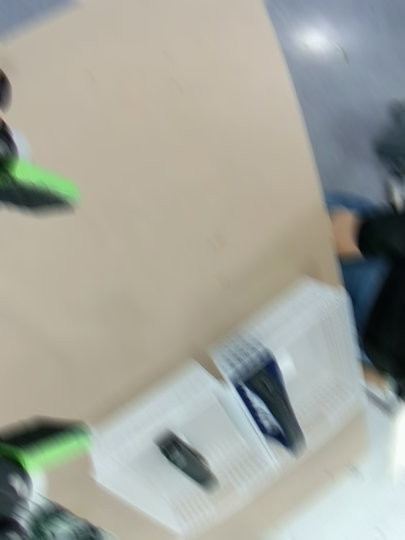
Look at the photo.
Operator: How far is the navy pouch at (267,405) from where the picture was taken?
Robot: approximately 53.7 centimetres
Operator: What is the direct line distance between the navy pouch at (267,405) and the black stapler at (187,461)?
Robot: approximately 15.4 centimetres
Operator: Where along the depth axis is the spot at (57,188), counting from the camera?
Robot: approximately 11.7 centimetres
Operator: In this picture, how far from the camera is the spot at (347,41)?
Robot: approximately 149.4 centimetres
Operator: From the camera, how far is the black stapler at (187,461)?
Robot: approximately 55.8 centimetres
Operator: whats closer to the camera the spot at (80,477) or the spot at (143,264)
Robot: the spot at (143,264)
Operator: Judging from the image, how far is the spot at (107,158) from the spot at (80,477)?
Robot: approximately 46.1 centimetres
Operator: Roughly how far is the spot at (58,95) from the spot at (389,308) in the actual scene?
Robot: approximately 63.4 centimetres
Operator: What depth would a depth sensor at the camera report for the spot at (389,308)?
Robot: approximately 67.9 centimetres
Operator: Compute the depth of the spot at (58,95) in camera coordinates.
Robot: approximately 34.2 centimetres
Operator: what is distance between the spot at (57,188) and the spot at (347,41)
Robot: approximately 183.4 centimetres
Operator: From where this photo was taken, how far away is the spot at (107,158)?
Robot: approximately 38.9 centimetres
